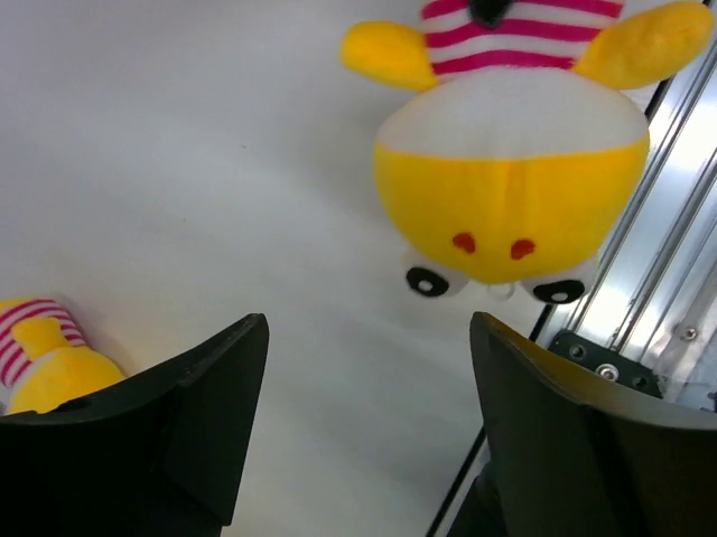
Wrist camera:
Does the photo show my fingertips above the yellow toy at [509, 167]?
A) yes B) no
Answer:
B) no
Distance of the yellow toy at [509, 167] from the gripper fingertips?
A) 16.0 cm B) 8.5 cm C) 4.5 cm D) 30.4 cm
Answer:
B) 8.5 cm
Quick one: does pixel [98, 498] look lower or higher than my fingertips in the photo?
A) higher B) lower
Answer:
B) lower
